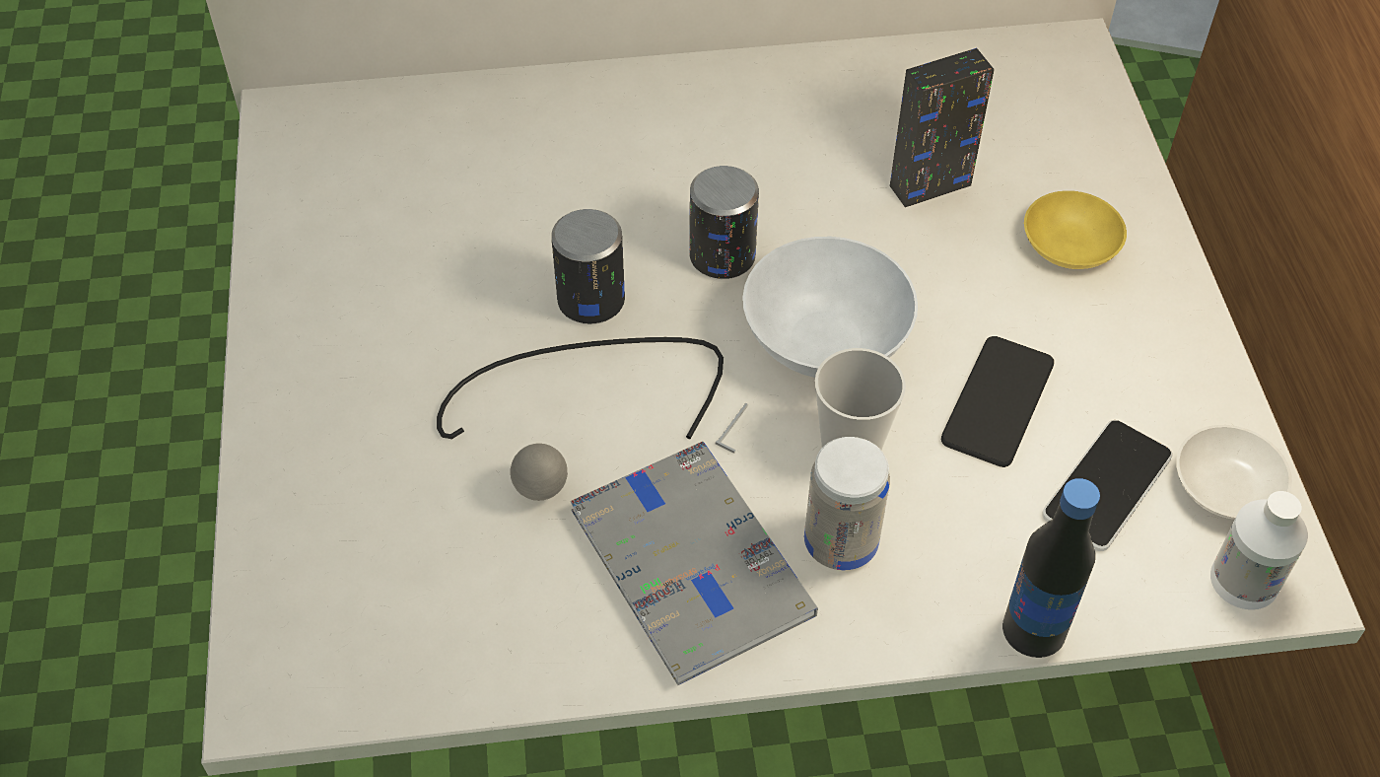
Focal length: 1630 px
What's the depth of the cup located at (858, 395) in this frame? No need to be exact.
roughly 1.7 m
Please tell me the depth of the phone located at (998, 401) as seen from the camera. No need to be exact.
roughly 1.7 m
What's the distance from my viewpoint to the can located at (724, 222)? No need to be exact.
roughly 1.7 m
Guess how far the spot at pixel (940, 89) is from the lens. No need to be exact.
roughly 1.7 m
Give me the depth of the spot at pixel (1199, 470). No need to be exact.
roughly 1.6 m
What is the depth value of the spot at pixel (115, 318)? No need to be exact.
roughly 2.8 m
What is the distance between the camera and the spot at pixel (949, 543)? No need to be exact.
roughly 1.6 m
